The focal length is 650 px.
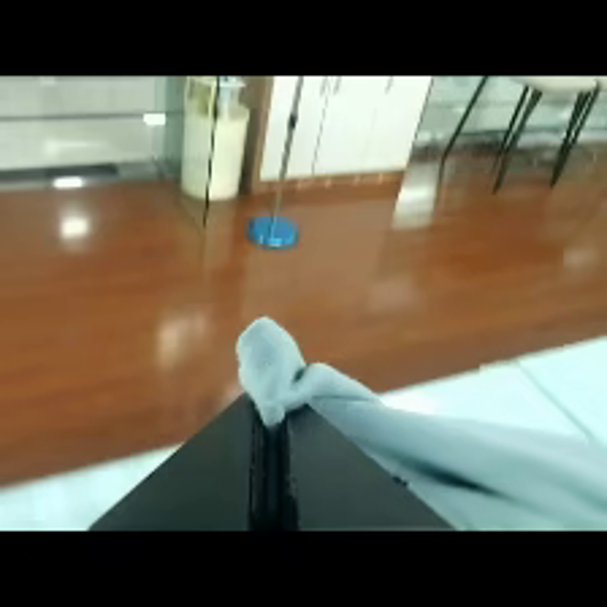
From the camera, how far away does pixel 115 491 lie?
2.858 ft

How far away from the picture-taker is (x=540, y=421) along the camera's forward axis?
1077 mm
